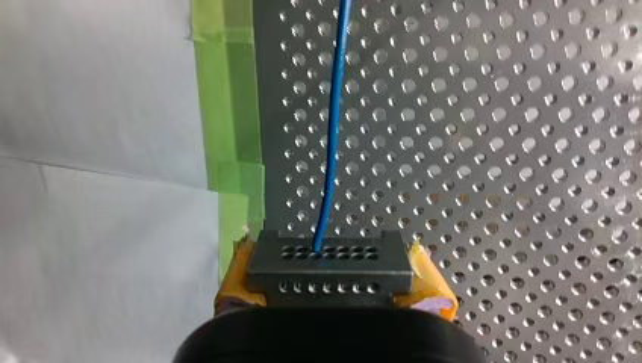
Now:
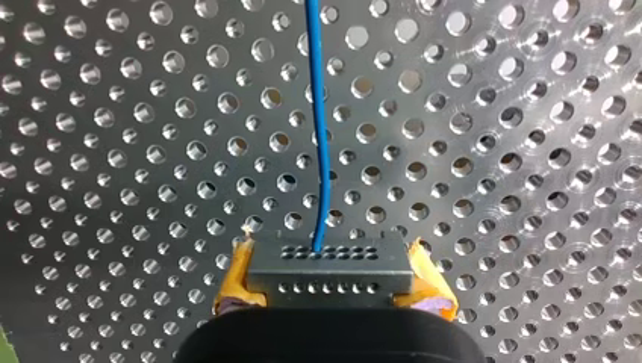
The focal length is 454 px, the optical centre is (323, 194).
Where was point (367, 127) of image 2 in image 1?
[544, 308]
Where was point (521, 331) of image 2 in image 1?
out of view
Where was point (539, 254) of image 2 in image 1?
out of view
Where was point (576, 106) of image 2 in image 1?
out of view
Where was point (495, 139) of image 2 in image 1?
[628, 332]
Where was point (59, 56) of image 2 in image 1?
[362, 233]
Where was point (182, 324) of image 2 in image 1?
out of view
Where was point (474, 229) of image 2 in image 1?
out of view
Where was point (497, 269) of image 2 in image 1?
out of view
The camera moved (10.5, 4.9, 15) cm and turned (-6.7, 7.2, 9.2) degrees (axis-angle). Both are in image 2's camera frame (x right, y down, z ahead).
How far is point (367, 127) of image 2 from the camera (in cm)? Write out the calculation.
Match in image 1: (544, 308)
Lens distortion: small
With the camera's turn undone = (544, 308) rotated by (6.7, -7.2, -9.2) degrees = (484, 219)
Parallax in x = 484 - 367 = 117 px
Pixels from centre = 484 - 323 = 161 px
Depth = (focal length * move right - pixels from centre * move ahead) / parallax = (454 * 10.5 - 161 * 15) / 117 = (4767 - 2415) / 117 = 2352 / 117 = 20.1 cm
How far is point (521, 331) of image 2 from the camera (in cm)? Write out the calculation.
Match in image 1: out of view, so can't triangulate
Estimated depth ~ 23.5 cm
